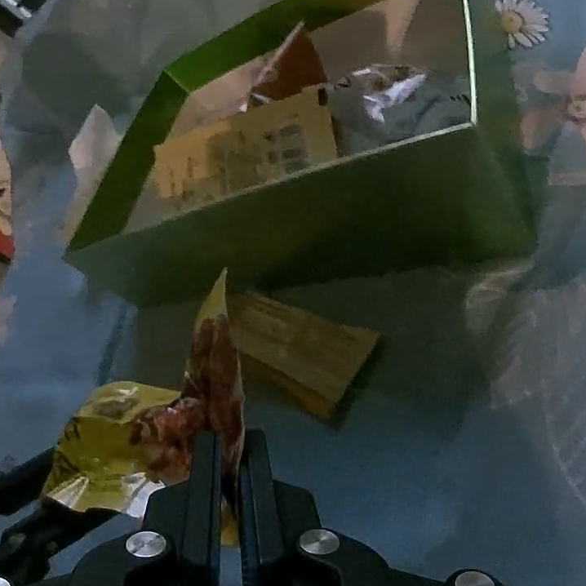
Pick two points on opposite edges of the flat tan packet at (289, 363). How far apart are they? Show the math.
True size ~ 4.0 cm
Endpoints: (280, 392), (306, 310)
Apparent size = sqrt((306 - 280)**2 + (392 - 310)**2) = 86 px
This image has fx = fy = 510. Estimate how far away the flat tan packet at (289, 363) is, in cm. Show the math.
Distance = focal length * true size / apparent size = 510 * 4.0 / 86 = 23.7 cm
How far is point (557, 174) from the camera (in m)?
0.17
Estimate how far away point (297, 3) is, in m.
0.30
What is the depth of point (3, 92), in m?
0.77
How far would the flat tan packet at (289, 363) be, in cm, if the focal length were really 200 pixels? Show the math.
Distance = focal length * true size / apparent size = 200 * 4.0 / 86 = 9.3 cm
